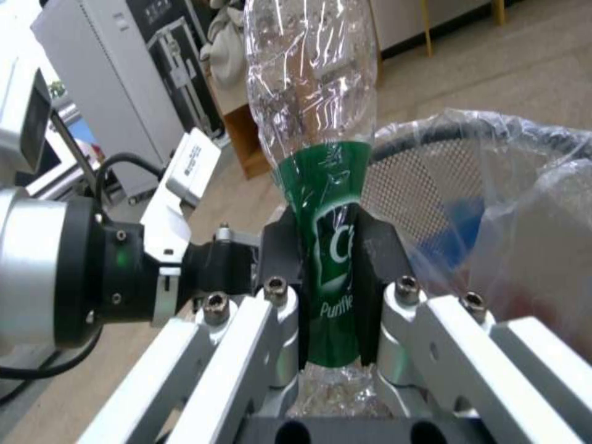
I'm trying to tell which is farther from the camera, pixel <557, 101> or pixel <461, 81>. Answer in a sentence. The more distant is pixel <461, 81>.
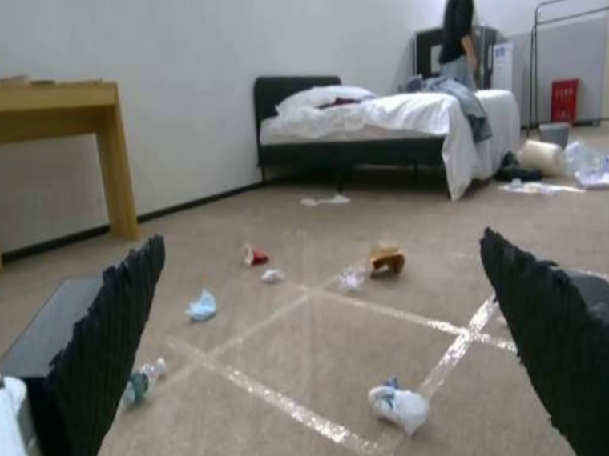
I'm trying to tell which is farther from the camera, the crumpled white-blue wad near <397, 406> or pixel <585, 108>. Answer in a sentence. The more distant is pixel <585, 108>.
